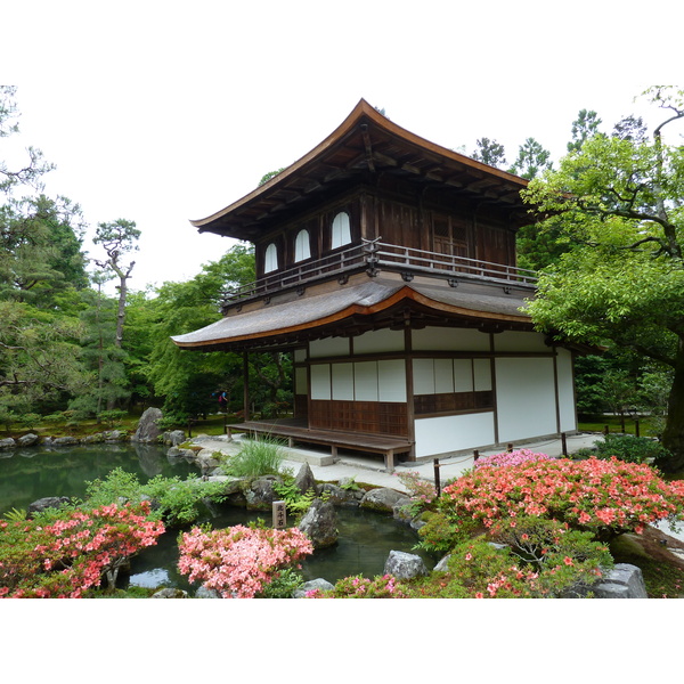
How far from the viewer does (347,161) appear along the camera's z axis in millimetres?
9203

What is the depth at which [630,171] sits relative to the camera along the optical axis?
5996 millimetres

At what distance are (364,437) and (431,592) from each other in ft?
18.9

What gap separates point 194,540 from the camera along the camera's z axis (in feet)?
11.3

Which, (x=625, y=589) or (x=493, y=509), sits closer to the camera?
(x=625, y=589)

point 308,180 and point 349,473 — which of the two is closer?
point 349,473

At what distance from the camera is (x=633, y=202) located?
609cm

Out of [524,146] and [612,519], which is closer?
[612,519]

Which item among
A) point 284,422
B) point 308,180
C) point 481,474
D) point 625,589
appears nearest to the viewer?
point 625,589

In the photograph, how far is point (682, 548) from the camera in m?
4.07

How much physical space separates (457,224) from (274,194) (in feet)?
15.2

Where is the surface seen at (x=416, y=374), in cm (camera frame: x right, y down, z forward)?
(137, 60, 817)

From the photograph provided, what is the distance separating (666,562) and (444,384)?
4.98 meters

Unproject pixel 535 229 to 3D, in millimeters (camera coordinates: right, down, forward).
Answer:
(7395, -4297, 17047)

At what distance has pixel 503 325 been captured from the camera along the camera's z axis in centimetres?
848

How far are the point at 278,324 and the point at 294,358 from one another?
409 cm

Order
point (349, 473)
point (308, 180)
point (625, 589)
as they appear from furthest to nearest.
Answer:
point (308, 180) > point (349, 473) > point (625, 589)

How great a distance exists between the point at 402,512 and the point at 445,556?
1.75 m

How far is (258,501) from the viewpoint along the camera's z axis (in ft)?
22.4

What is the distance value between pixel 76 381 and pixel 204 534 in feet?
33.8

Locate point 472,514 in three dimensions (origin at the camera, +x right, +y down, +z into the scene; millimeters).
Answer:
(1083, 1434, 3697)

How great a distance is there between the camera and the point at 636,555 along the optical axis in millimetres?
3848

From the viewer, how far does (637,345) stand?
247 inches
